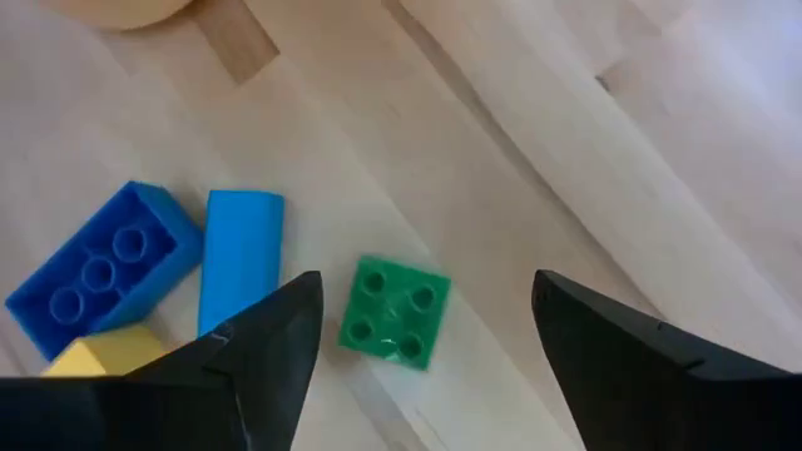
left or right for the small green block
Left
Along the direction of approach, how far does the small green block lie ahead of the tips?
0.020 metres
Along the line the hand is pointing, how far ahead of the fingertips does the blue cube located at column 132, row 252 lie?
0.035 metres
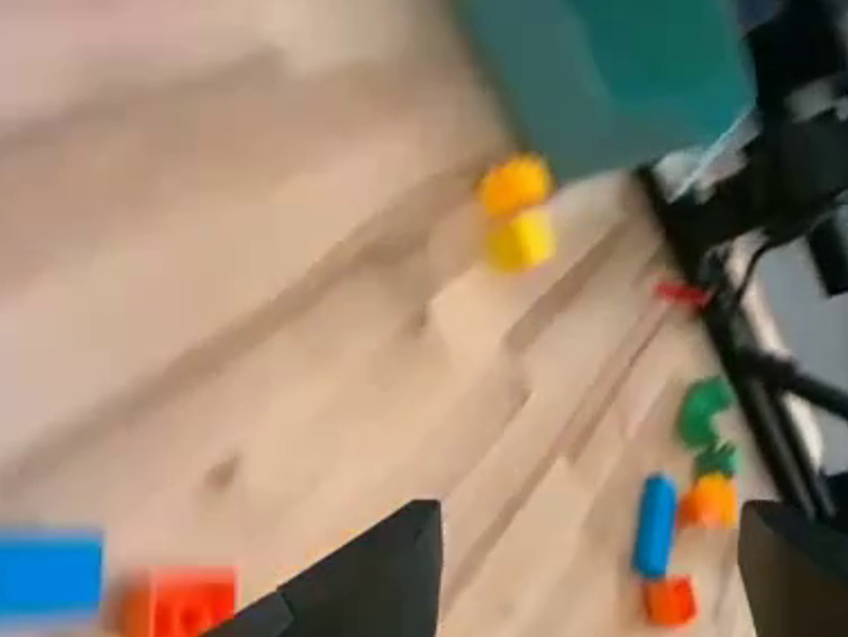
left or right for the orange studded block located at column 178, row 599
Left
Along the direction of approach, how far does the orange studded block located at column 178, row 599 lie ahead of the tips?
0.115 metres
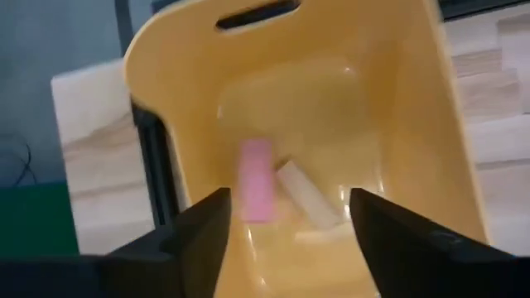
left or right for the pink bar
Left
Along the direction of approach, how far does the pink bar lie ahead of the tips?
0.145 metres
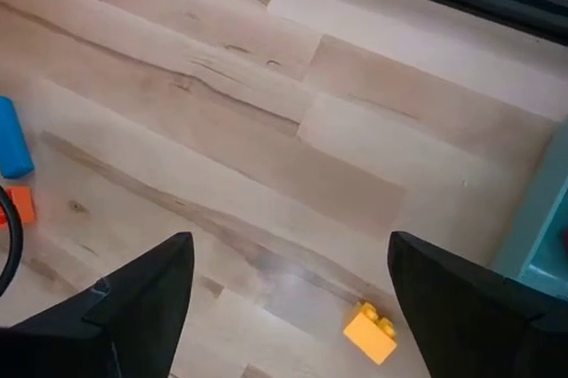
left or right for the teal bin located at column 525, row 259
Right
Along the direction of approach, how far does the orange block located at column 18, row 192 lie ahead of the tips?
0.211 metres
